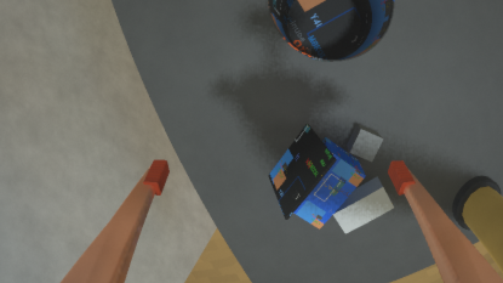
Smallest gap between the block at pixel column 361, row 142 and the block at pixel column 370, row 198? approx. 38 mm
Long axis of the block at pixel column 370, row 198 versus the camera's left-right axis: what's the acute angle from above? approx. 34 degrees
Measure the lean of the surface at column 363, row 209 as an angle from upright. approx. 90 degrees
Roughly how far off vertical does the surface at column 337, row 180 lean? approx. 90 degrees
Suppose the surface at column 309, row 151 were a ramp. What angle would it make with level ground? approx. 64 degrees
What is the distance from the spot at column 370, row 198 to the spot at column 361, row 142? approx. 78 mm
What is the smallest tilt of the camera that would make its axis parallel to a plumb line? approx. 20 degrees
